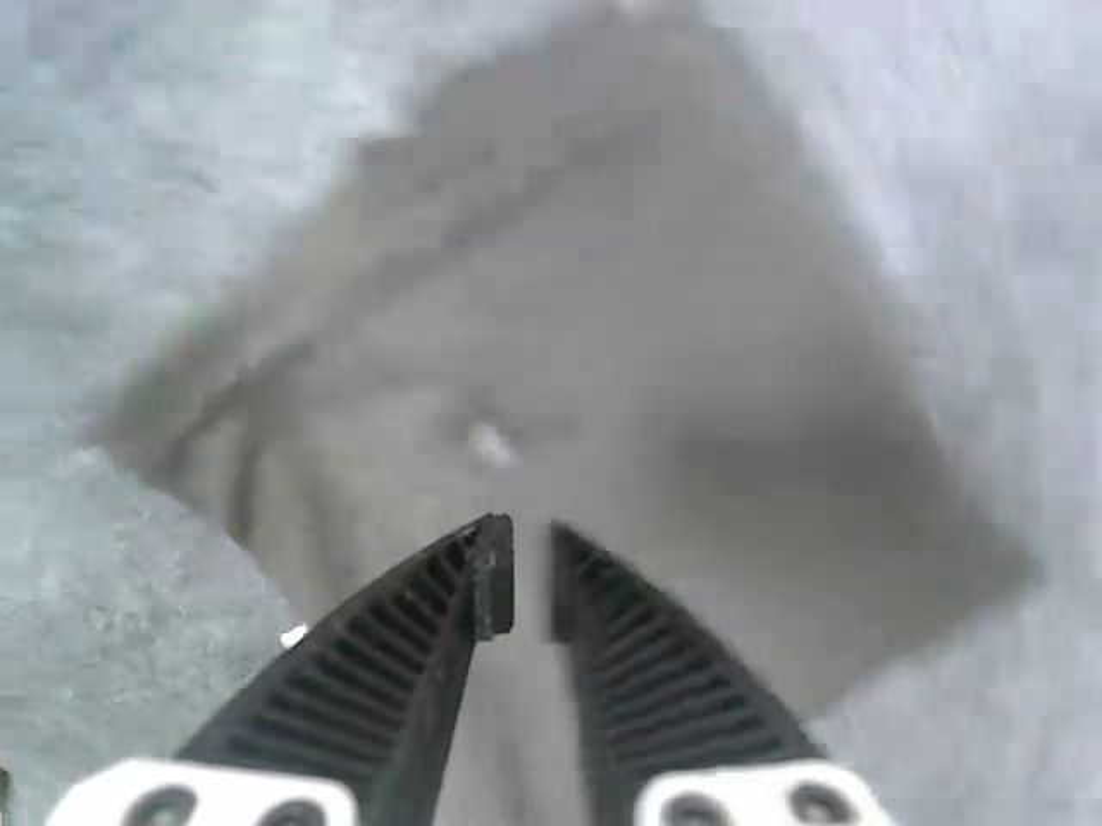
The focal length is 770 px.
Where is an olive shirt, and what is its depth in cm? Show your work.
Position in the image: (655, 345)
Edge pixels: (292, 607), (865, 254)
Apparent size = √((865 - 292)² + (607 - 254)²) = 673 px
Real size ≈ 17.0 cm
Distance = focal length · real size / apparent size = 770 · 17.0 / 673 = 19.5 cm
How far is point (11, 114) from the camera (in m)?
0.174
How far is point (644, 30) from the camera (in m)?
0.175
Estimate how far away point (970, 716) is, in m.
0.218
